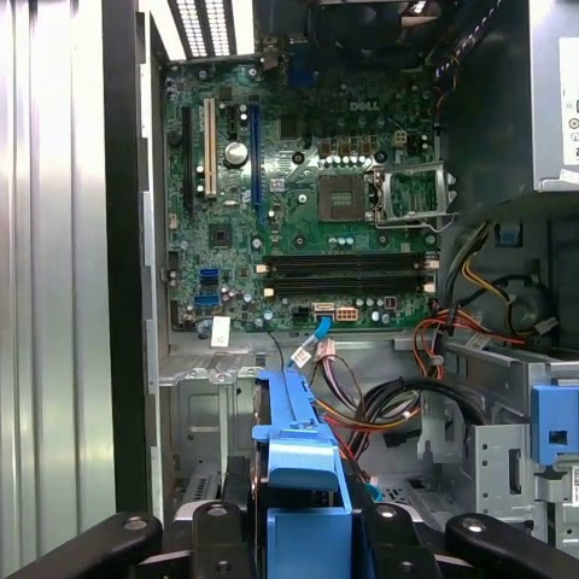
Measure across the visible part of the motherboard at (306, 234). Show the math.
True size ~ 22.6 cm
Edge pixels: (306, 80), (306, 328)
Size in the image = 328 - 80 = 248 px
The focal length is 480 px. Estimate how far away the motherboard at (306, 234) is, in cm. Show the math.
Distance from the camera = focal length * true size / size in the image = 480 * 22.6 / 248 = 43.7 cm
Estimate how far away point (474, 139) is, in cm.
36.9
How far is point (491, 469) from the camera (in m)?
0.289
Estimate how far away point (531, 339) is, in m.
0.397
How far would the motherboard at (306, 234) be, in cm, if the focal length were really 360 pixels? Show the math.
Distance from the camera = focal length * true size / size in the image = 360 * 22.6 / 248 = 32.8 cm
